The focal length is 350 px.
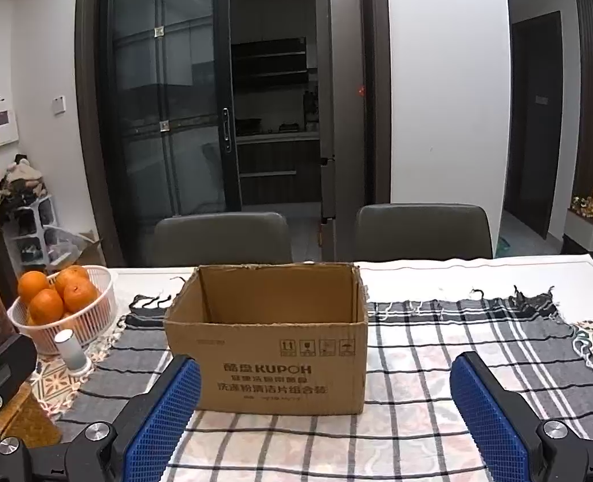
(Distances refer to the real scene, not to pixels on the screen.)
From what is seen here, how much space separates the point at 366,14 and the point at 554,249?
2.404m

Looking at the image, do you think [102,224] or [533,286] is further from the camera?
[102,224]

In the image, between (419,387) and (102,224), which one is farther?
(102,224)

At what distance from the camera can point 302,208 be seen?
3.572 m

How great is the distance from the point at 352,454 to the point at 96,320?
0.519 meters

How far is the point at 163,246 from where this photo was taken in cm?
88.8

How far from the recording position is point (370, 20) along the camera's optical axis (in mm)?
1332

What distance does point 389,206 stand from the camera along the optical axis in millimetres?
885

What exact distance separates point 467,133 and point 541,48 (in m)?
2.114

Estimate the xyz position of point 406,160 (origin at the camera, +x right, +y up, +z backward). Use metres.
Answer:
(0.497, 0.372, -1.533)

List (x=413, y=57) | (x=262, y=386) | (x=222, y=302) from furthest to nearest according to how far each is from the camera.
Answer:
(x=413, y=57)
(x=222, y=302)
(x=262, y=386)

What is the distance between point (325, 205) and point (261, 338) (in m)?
1.600

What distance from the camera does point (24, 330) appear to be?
509mm

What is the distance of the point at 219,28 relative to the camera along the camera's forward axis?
1.436 m

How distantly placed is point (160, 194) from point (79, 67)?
86.6 cm

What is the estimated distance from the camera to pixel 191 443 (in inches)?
14.98

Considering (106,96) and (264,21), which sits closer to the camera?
(106,96)

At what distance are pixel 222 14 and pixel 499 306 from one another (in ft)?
5.382

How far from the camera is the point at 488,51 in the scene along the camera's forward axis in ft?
4.229

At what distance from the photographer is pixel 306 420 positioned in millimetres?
412

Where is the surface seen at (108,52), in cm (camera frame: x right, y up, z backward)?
(-102.5, 101.8, -150.6)

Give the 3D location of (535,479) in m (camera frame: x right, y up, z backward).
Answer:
(0.054, -0.054, -0.053)

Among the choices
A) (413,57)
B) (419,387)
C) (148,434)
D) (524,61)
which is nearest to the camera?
(148,434)
